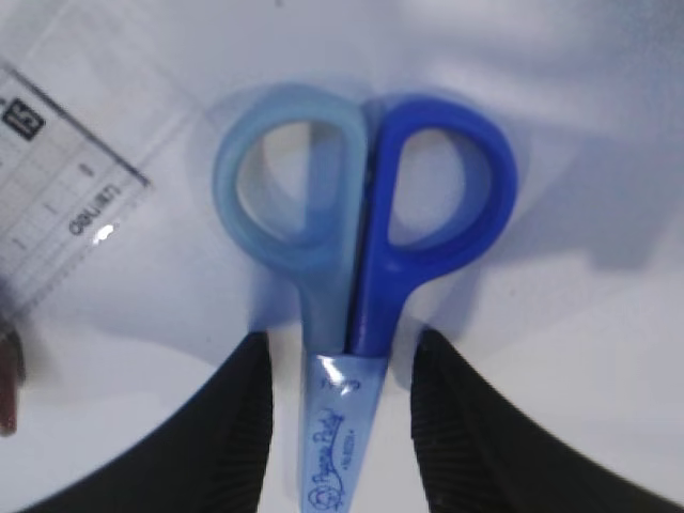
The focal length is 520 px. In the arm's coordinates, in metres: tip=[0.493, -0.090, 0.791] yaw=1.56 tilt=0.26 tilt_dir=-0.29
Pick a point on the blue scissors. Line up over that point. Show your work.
Blue scissors: at (358, 268)
Going straight down, the gripper lands at: (338, 347)
Gap right in the image ≈ 0.004 m
Gap up in the image ≈ 0.027 m
Image right, in the arm's axes = (cos(yaw), sin(yaw)) = (cos(1.56), sin(1.56)) = (0.011, 1.000)
Image up, in the arm's axes = (-sin(yaw), cos(yaw)) = (-1.000, 0.011)
Move = gap right × image right + gap up × image up = 0.004 × (0.011, 1.000) + 0.027 × (-1.000, 0.011) = (-0.027, 0.004) m
New position = tip + move = (0.493, -0.090) + (-0.027, 0.004) = (0.466, -0.086) m
Length of the move = √((-0.027)² + 0.004²) = 0.027 m
Already lined up (within 0.02 m)? 0.027 ≥ 0.02, so no
